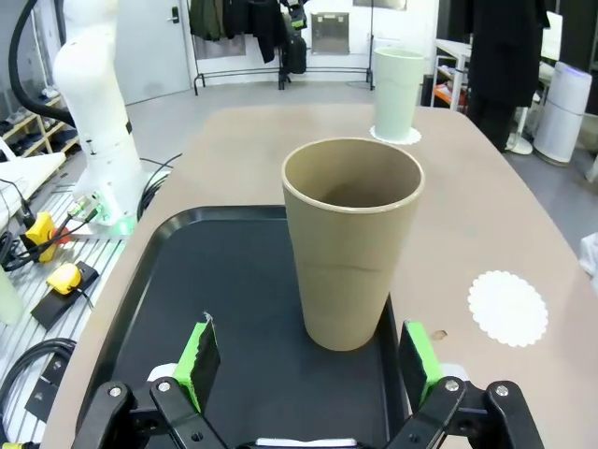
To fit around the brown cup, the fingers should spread 7.0 centimeters.
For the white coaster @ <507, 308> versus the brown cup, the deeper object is the white coaster.
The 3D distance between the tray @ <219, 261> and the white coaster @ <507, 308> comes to 31.3 centimeters.
